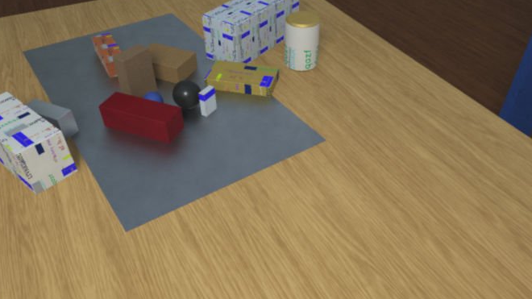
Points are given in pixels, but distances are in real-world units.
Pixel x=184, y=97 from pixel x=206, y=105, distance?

Roughly 4.4 centimeters.

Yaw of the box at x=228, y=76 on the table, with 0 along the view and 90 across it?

Roughly 76 deg.

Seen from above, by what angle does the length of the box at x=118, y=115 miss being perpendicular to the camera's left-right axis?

Roughly 67 deg.

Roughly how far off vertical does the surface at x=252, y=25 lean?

Roughly 0 deg.

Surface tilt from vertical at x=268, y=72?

Roughly 90 deg.

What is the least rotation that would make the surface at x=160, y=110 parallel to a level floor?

Roughly 0 deg.

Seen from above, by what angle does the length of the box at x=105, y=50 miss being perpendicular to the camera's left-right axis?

Roughly 27 deg.

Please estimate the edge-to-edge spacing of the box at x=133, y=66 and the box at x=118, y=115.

Roughly 2.6 centimeters.

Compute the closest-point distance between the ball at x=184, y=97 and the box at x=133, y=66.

Roughly 6.3 centimeters.

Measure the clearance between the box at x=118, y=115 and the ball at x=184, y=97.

Roughly 3.6 centimeters.

